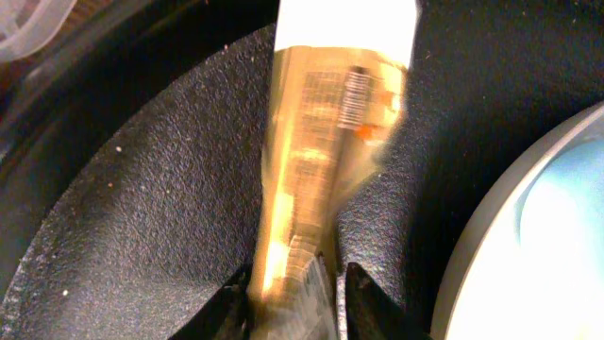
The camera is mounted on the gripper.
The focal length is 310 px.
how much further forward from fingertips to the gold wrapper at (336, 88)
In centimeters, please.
1.2 cm.
